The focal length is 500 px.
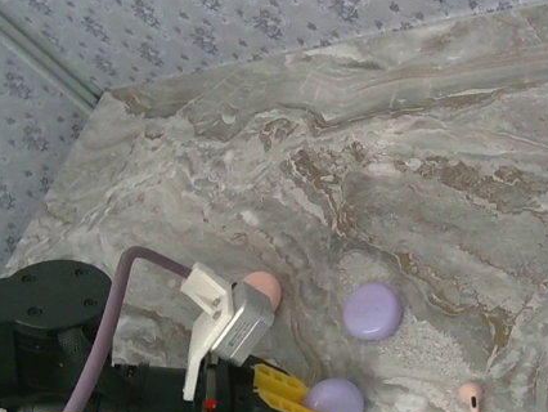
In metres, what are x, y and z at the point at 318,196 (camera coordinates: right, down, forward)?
(0.047, -0.010, 0.521)

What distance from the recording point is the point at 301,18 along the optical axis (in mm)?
663

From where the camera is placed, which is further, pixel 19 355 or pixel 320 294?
pixel 320 294

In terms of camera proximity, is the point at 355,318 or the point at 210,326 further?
the point at 355,318

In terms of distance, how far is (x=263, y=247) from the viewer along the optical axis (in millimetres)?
525

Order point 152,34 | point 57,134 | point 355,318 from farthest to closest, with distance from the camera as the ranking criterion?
point 57,134, point 152,34, point 355,318

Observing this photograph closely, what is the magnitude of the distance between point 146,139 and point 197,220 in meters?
0.22

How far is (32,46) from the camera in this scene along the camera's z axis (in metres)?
0.89

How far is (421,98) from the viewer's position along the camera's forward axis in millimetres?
519

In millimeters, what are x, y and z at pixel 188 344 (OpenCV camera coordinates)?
(-85, 140, 509)

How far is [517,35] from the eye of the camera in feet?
1.62

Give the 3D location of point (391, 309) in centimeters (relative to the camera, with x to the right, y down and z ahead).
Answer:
(9.3, 8.2, 38.8)

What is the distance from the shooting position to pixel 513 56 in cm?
48.3

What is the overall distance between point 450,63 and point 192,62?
16.91 inches

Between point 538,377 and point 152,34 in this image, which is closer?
point 538,377

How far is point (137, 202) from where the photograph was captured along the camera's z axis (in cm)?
69.2

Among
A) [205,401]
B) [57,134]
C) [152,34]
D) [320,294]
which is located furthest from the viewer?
[57,134]

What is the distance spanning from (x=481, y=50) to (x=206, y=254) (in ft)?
1.19

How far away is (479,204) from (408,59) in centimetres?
21.9

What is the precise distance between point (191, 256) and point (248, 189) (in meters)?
0.10

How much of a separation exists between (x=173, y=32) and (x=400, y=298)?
549 millimetres

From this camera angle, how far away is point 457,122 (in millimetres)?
476

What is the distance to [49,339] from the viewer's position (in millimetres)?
278
